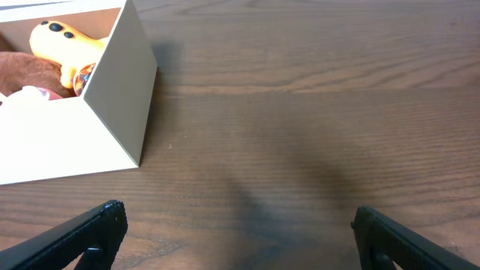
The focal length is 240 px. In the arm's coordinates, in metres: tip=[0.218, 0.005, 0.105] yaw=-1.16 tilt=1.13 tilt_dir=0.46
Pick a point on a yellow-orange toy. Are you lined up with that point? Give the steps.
Yellow-orange toy: pixel (61, 44)
Where the gripper would land if lowered vertically: below the image
Offset right in the image ≈ -0.209 m
Offset up in the image ≈ 0.223 m
Image right, in the arm's axes = (cos(yaw), sin(yaw)) = (cos(-1.16), sin(-1.16)) = (0.399, -0.917)
Image up, in the arm's axes = (-sin(yaw), cos(yaw)) = (0.917, 0.399)
Move = offset right * image right + offset up * image up = -0.209 * (0.399, -0.917) + 0.223 * (0.917, 0.399) = (0.121, 0.281) m
Goal = tip + move = (0.218, 0.005) + (0.121, 0.281) = (0.339, 0.286) m
Distance to move = sqrt(0.121^2 + 0.281^2) = 0.306 m
Lined up (within 0.02 m)? 0.306 >= 0.02, so no
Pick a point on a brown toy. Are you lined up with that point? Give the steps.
Brown toy: pixel (27, 70)
Where the gripper would land if lowered vertically: below the image
Offset right in the image ≈ -0.224 m
Offset up in the image ≈ 0.177 m
Image right, in the arm's axes = (cos(yaw), sin(yaw)) = (cos(-1.16), sin(-1.16)) = (0.399, -0.917)
Image up, in the arm's axes = (-sin(yaw), cos(yaw)) = (0.917, 0.399)
Move = offset right * image right + offset up * image up = -0.224 * (0.399, -0.917) + 0.177 * (0.917, 0.399) = (0.073, 0.276) m
Goal = tip + move = (0.218, 0.005) + (0.073, 0.276) = (0.291, 0.281) m
Distance to move = sqrt(0.073^2 + 0.276^2) = 0.285 m
Lined up (within 0.02 m)? 0.285 >= 0.02, so no
